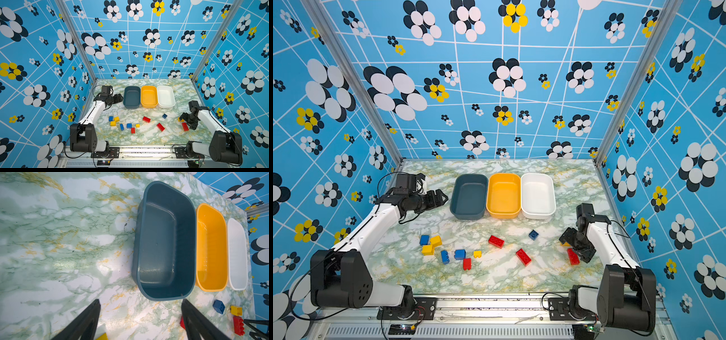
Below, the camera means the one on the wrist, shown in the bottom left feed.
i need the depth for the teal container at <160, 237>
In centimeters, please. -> 27.8 cm
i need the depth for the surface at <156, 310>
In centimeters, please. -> 25.8 cm
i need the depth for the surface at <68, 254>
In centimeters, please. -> 18.3 cm
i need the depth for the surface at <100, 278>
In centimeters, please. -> 20.4 cm
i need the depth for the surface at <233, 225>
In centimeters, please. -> 39.2 cm
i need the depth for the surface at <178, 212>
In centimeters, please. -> 29.0 cm
